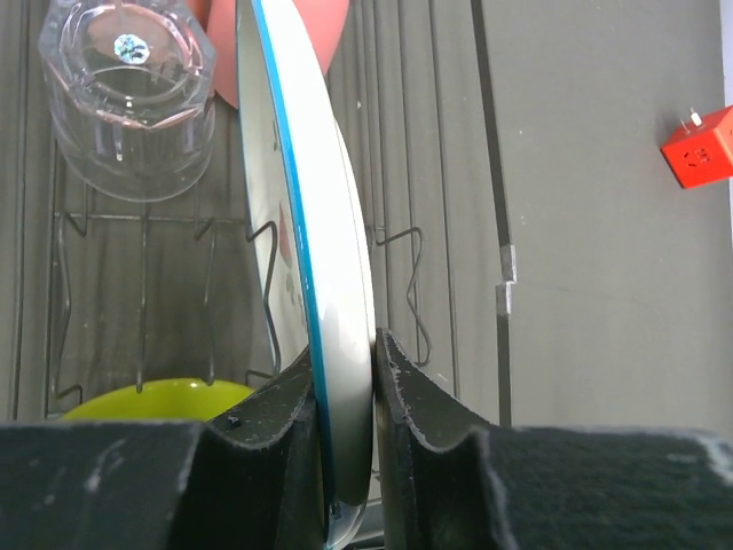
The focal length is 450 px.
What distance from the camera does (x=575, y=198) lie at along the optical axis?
44.9 centimetres

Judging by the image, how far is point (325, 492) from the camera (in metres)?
0.10

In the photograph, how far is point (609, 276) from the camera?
45.8 centimetres

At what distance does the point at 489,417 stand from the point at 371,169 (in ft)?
0.75

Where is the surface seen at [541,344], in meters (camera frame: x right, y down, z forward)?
(0.160, 0.060, 0.409)

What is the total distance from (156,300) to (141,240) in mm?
40

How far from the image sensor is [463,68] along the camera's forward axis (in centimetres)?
40.8

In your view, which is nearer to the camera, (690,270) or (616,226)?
(616,226)

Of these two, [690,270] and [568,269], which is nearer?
[568,269]

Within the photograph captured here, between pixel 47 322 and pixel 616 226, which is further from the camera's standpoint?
pixel 616 226

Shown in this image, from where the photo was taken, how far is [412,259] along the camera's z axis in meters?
0.36

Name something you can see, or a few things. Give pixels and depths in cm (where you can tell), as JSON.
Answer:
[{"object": "white plate", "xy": [333, 288], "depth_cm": 9.3}, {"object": "lime-yellow bowl", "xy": [150, 399], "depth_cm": 24.3}, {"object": "clear glass", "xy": [127, 93]}]

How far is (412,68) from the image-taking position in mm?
385

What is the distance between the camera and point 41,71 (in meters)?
0.27

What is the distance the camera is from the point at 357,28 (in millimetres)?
366

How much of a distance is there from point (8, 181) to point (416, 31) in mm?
327

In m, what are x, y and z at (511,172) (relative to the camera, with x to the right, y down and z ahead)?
(0.135, -0.099, 0.418)

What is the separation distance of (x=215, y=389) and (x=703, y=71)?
69.7cm
